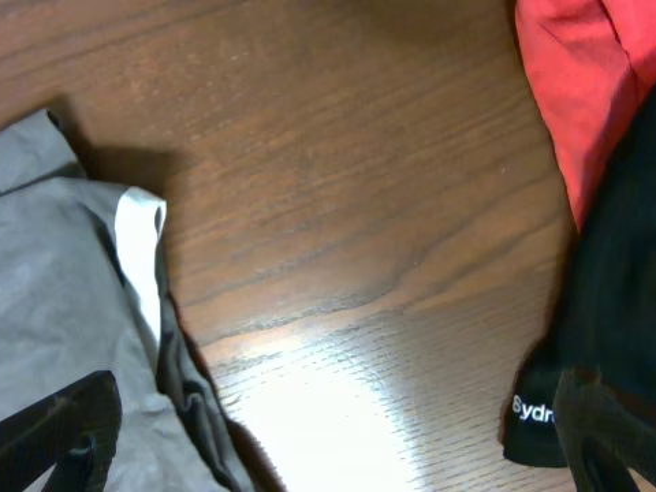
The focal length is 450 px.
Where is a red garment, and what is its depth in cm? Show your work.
Position in the image: (600, 45)
Edges: (519, 36), (637, 107)
Span in pixels = √((637 − 519)² + (107 − 36)²) = 138 px
Real span ≈ 7.3 cm
Distance = focal length × real span / span in pixels = 450 × 7.3 / 138 = 23.8 cm
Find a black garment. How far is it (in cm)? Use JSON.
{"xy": [652, 327], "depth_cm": 24.0}
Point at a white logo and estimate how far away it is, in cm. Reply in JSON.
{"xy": [539, 412], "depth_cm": 25.2}
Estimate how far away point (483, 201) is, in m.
0.246
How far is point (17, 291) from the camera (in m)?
0.260
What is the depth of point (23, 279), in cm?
25.9
